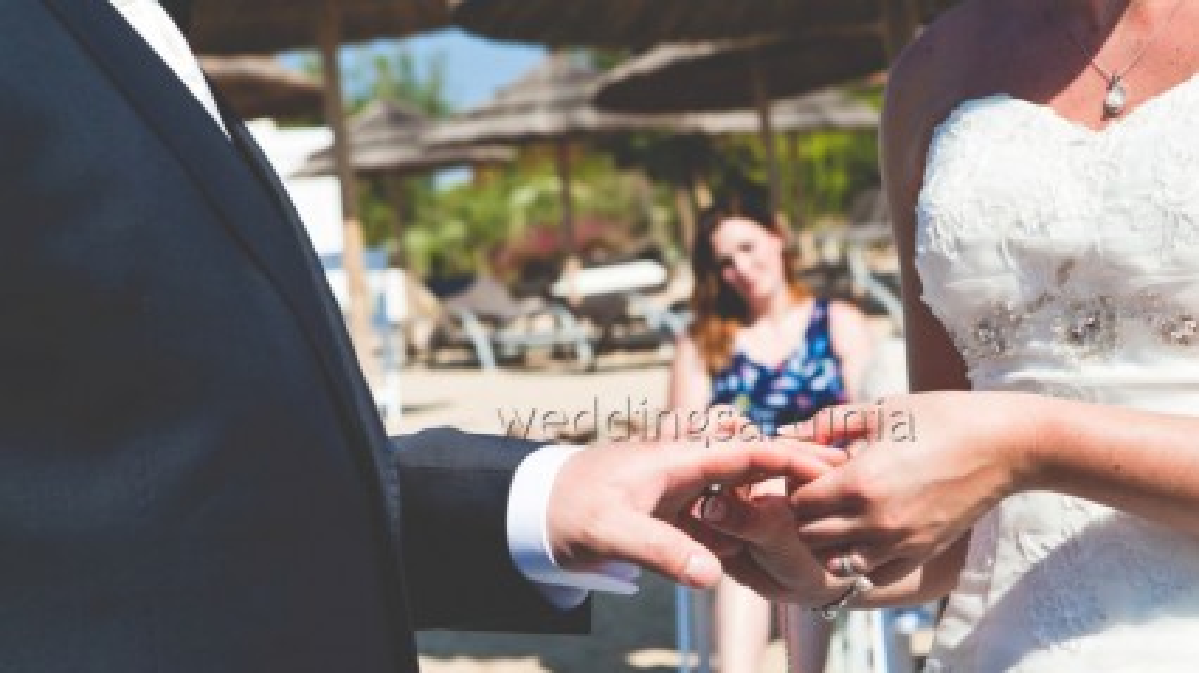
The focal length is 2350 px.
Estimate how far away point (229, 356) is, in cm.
136.5
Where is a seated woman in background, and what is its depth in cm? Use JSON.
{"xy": [772, 390], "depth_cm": 406.3}
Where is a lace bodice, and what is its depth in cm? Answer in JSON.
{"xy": [1158, 246], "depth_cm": 164.2}
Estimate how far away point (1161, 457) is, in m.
1.54
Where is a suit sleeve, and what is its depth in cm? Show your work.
Pixel: (468, 536)
Opposite edges: (429, 432), (502, 629)
Span in the image = √((502 − 429)² + (629 − 432)²) = 210 px
Physical span ≈ 14.5 cm
Distance = focal length × physical span / span in the image = 2350 × 14.5 / 210 = 162.3 cm
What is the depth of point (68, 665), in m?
1.33
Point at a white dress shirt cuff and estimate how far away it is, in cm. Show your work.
Pixel: (538, 544)
Opposite edges: (519, 466), (584, 601)
Span in the image = √((584 − 519)² + (601 − 466)²) = 150 px
Physical span ≈ 10.2 cm
Distance = focal length × physical span / span in the image = 2350 × 10.2 / 150 = 159.8 cm
